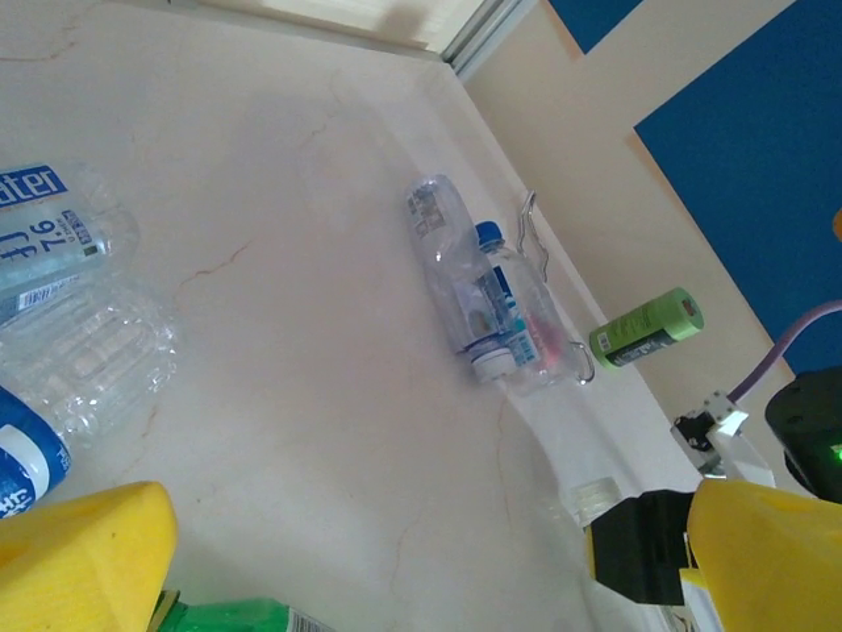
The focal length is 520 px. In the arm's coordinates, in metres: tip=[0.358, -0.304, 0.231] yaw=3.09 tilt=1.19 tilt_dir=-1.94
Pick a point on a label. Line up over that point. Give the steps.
Label: pixel (33, 453)
Spot straight below the gripper: (163, 611)
Error right in the picture ≈ -0.064 m
Error up in the picture ≈ 0.044 m
Picture right, in the arm's axes = (cos(yaw), sin(yaw)) = (cos(3.09), sin(3.09)) = (-0.999, 0.052)
Picture up, in the arm's axes = (-sin(yaw), cos(yaw)) = (-0.052, -0.999)
Move = error right × picture right + error up × picture up = -0.064 × (-0.999, 0.052) + 0.044 × (-0.052, -0.999) = (0.062, -0.047) m
Goal = tip + move = (0.358, -0.304) + (0.062, -0.047) = (0.420, -0.351) m
Length of the move = √(0.062² + (-0.047)²) = 0.078 m
Lined up already (within 0.02 m)? 0.078 ≥ 0.02, so no
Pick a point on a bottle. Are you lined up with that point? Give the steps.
Bottle: pixel (466, 290)
Spot straight below the gripper: (163, 611)
Error right in the picture ≈ 0.177 m
Error up in the picture ≈ 0.251 m
Picture right, in the arm's axes = (cos(yaw), sin(yaw)) = (cos(3.09), sin(3.09)) = (-0.999, 0.052)
Picture up, in the arm's axes = (-sin(yaw), cos(yaw)) = (-0.052, -0.999)
Move = error right × picture right + error up × picture up = 0.177 × (-0.999, 0.052) + 0.251 × (-0.052, -0.999) = (-0.190, -0.242) m
Goal = tip + move = (0.358, -0.304) + (-0.190, -0.242) = (0.168, -0.546) m
Length of the move = √((-0.190)² + (-0.242)²) = 0.308 m
Lined up (within 0.02 m)? 0.308 ≥ 0.02, so no
